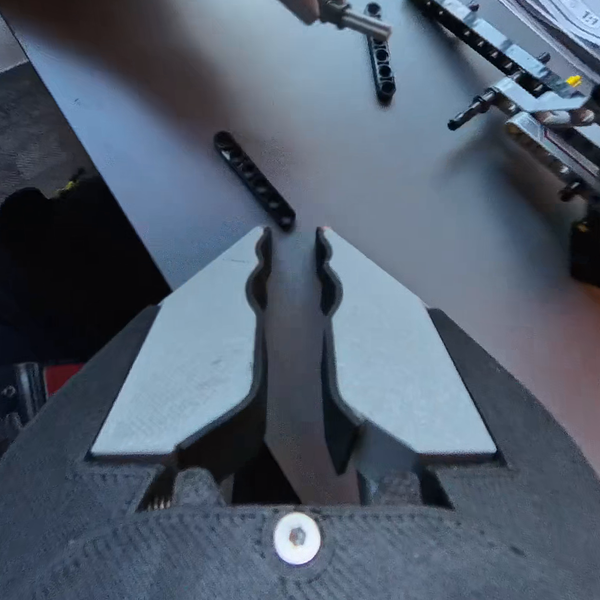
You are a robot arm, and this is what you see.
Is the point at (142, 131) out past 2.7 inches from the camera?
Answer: yes
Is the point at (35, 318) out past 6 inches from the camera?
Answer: yes
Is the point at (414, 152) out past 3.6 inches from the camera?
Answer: yes
